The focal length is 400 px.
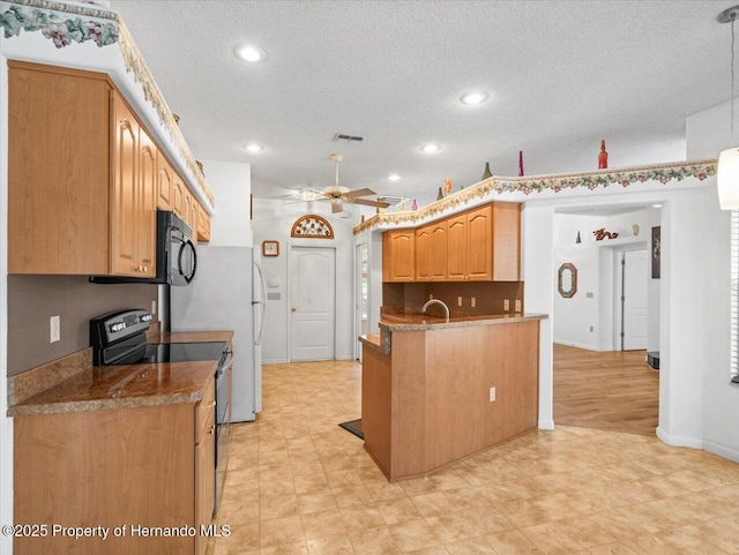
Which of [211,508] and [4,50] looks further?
[211,508]

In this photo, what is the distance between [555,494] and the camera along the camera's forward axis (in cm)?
247

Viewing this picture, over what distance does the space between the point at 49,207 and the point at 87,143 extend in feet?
0.91

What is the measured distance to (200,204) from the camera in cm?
383

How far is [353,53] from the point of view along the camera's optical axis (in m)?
2.40

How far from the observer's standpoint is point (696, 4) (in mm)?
1970

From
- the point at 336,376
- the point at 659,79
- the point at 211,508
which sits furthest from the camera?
the point at 336,376

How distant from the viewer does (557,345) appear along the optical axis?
838 cm

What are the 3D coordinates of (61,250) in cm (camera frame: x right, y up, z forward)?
(-116, 10, 150)

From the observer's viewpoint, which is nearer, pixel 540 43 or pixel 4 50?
pixel 4 50

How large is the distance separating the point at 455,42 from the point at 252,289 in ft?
9.06

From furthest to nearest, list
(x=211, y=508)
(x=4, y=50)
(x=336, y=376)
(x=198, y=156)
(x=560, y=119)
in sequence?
(x=336, y=376) → (x=198, y=156) → (x=560, y=119) → (x=211, y=508) → (x=4, y=50)

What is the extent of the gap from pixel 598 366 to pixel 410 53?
576 centimetres

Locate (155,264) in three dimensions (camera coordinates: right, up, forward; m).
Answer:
(-1.14, 0.07, 2.12)

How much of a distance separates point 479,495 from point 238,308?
2621 mm

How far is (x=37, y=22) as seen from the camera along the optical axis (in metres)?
1.42

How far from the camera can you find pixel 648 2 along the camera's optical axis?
6.41 ft

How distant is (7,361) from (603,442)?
3.91 m

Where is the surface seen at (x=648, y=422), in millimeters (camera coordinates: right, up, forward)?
(2646, -1381, 3768)

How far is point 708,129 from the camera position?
3.16 m

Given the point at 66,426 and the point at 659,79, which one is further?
the point at 659,79

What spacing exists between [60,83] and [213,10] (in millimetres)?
912

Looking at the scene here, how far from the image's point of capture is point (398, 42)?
7.48ft
